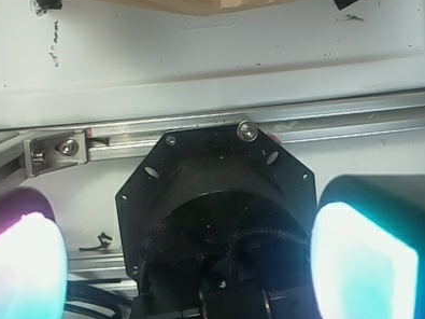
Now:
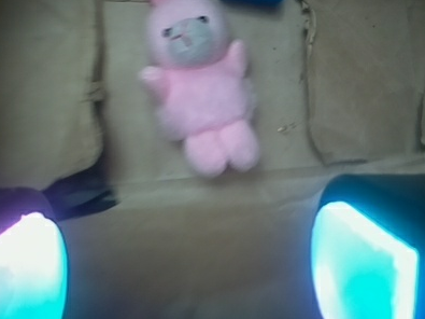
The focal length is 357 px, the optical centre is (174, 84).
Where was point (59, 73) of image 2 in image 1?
out of view
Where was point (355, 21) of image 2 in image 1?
out of view
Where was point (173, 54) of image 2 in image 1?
out of view
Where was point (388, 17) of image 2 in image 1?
out of view
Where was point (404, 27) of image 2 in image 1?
out of view
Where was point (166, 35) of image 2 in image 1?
out of view
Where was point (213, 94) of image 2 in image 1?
out of view
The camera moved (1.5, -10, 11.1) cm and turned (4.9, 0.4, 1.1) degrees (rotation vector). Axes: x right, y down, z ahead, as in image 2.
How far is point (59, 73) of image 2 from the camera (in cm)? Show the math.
In image 1: out of view, so can't triangulate
Depth ≈ 17.5 cm
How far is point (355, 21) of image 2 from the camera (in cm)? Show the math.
In image 1: out of view, so can't triangulate
Depth ≈ 17.1 cm
